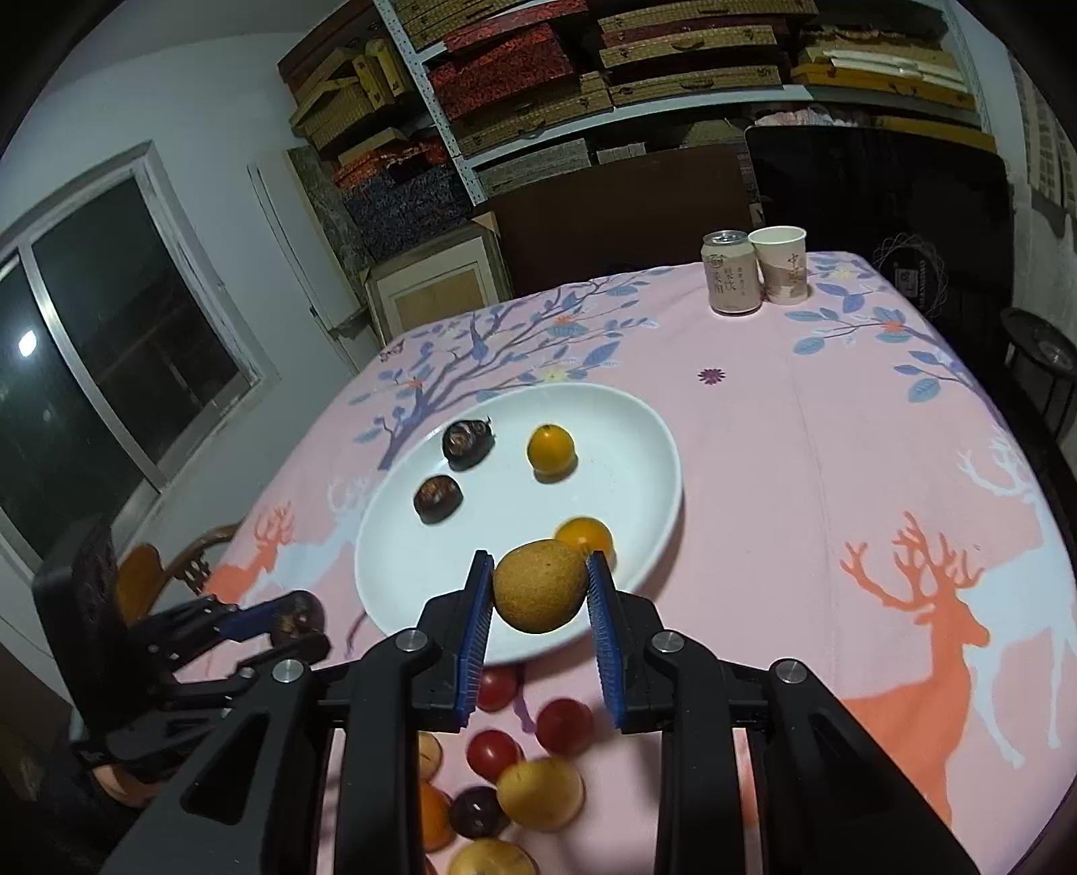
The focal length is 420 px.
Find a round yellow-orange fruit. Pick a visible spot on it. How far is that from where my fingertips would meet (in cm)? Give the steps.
Where the fingertips would meet: at (544, 573), depth ~ 12.9 cm
Round yellow-orange fruit: at (551, 451), depth ~ 31.2 cm
Forward = object depth - fingertip depth = 31.2 - 12.9 = 18.3 cm
Right of the fingertips ~ 0.7 cm
Down from the fingertips ~ -4.2 cm
Straight-line distance = sqrt(forward**2 + right**2 + down**2) = sqrt(18.3**2 + 0.7**2 + (-4.2)**2) = 18.8 cm
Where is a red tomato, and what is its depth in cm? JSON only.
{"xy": [566, 724], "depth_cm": 17.5}
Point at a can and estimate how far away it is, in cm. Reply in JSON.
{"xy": [727, 253], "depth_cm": 38.3}
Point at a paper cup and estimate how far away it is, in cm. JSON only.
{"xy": [779, 244], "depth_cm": 35.7}
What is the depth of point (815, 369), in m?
0.317
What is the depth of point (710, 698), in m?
0.062
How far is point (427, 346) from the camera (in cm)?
66.9
